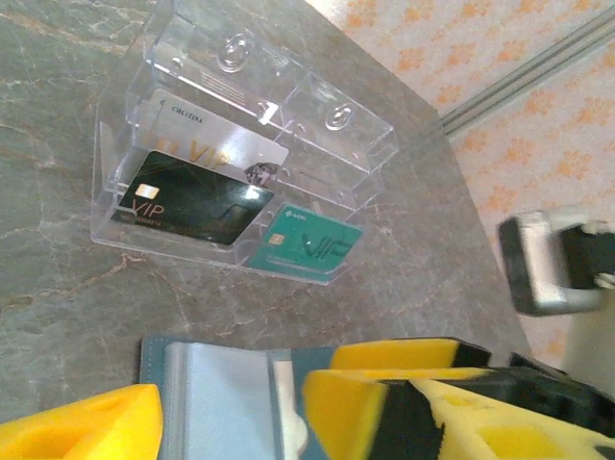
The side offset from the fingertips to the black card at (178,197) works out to 6.0cm to the left.
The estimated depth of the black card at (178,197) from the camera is 23.8cm.
